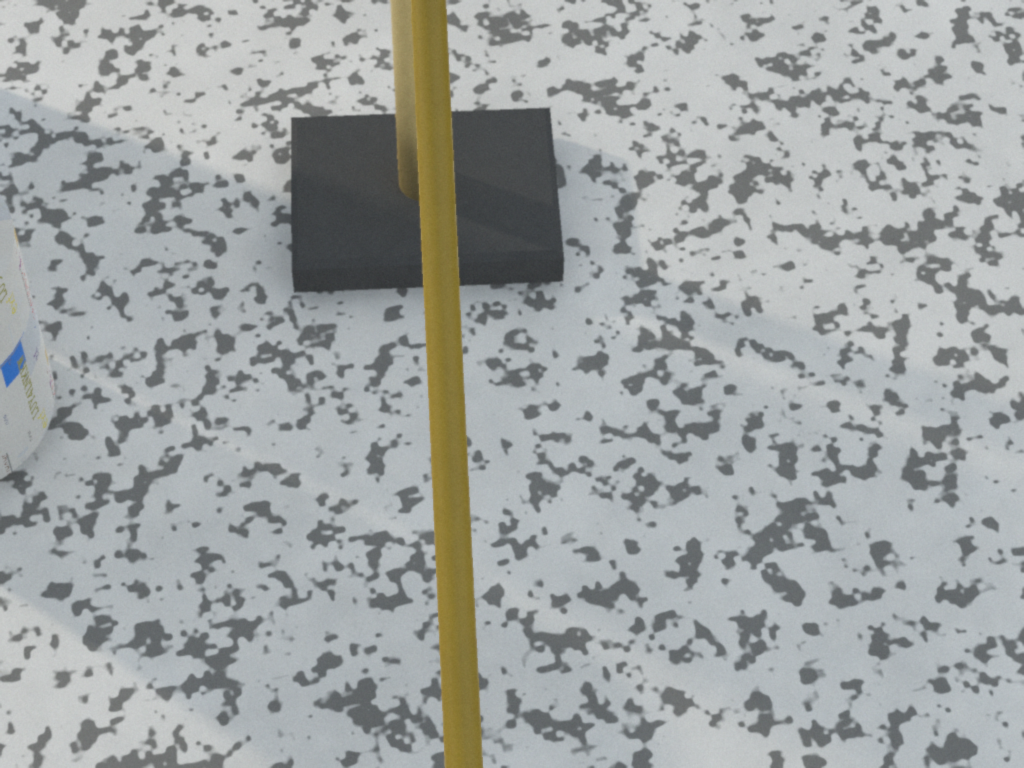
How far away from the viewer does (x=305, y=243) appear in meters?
0.698

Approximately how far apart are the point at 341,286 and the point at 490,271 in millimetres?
45

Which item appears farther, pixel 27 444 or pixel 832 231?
pixel 832 231

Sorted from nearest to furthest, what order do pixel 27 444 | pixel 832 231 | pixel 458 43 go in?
pixel 27 444
pixel 832 231
pixel 458 43

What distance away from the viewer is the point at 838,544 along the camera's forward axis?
2.146 ft

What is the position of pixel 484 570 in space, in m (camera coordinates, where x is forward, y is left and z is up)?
(0.648, 0.008, -0.052)

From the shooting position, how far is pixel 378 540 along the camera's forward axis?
65.4 cm

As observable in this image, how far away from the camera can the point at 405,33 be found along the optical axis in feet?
2.134

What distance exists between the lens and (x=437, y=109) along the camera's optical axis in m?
0.407

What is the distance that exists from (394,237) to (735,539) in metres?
0.139

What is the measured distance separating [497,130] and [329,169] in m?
0.054

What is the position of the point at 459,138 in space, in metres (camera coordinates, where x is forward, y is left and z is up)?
(0.723, 0.016, 0.076)

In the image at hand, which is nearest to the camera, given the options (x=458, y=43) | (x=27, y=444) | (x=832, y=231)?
(x=27, y=444)

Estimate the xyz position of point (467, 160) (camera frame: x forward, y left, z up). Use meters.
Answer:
(0.718, 0.014, 0.069)

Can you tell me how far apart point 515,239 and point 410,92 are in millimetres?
59

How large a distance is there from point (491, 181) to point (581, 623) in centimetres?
15.0

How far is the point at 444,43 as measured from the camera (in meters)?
0.409

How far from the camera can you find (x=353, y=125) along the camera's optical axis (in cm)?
72.6

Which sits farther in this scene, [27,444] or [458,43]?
[458,43]

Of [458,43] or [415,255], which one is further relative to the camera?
[458,43]

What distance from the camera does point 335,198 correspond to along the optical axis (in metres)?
0.708

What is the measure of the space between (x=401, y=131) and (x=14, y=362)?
13.5cm

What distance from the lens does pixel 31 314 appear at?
0.640 meters
